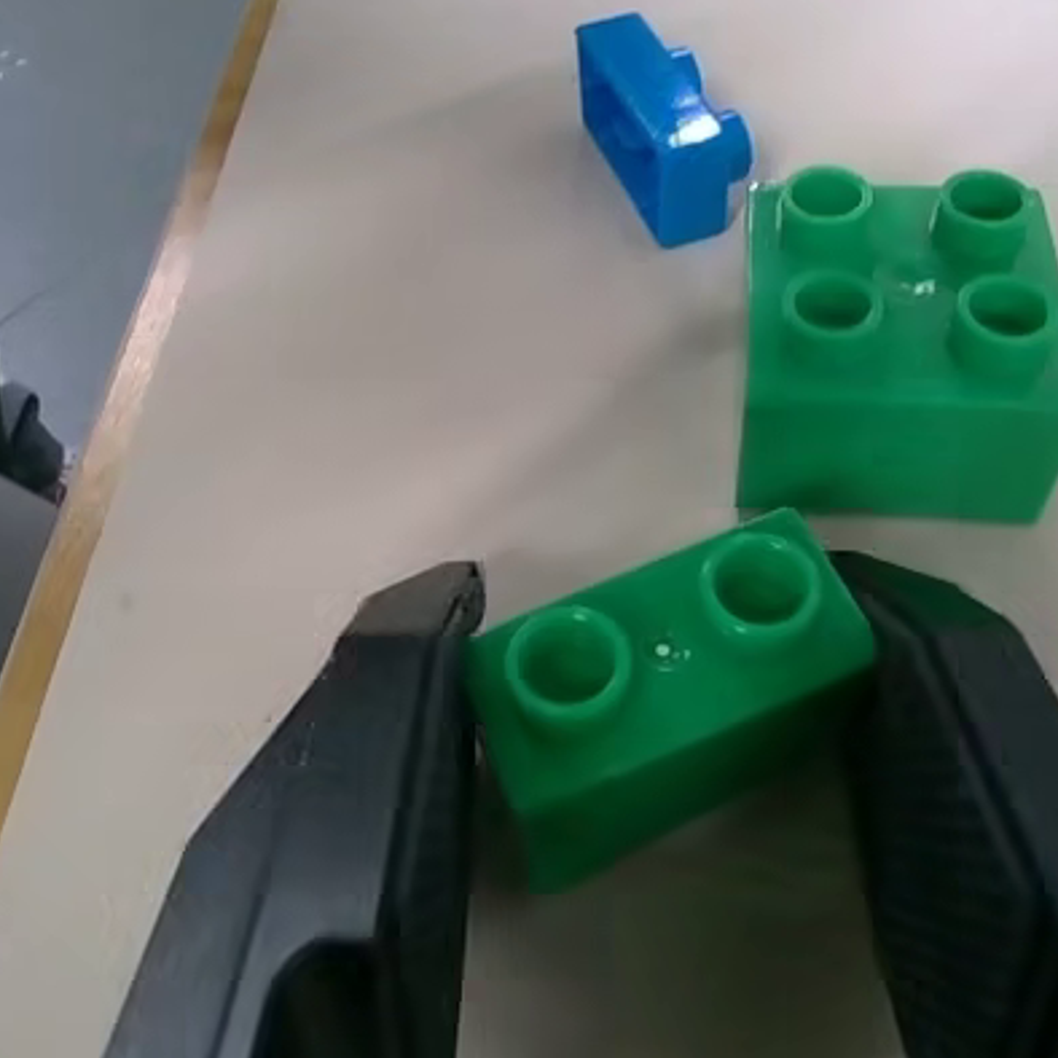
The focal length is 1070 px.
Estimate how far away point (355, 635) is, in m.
0.081
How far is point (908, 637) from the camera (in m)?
0.077
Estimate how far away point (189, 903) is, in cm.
6.1
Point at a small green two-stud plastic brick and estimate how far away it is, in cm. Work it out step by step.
Location: (667, 683)
Opposite edges: (496, 771), (857, 611)
Span in the image = sqrt((857 - 496)^2 + (771 - 611)^2) = 395 px
True span ≈ 3.0 cm
Distance = focal length * true span / span in the image = 1070 * 3.0 / 395 = 8.1 cm
